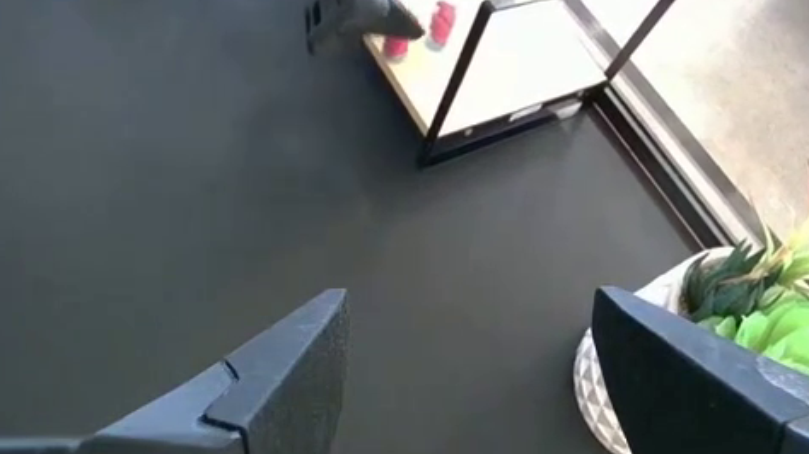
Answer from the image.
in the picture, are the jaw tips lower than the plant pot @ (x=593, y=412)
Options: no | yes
no
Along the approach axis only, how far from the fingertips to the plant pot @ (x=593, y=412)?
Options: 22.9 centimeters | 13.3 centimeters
22.9 centimeters
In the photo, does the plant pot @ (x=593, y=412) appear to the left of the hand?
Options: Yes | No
No
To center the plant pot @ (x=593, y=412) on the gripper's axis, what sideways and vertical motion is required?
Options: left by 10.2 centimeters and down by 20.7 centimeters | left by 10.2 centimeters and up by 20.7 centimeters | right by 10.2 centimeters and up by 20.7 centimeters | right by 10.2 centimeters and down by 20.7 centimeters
right by 10.2 centimeters and down by 20.7 centimeters
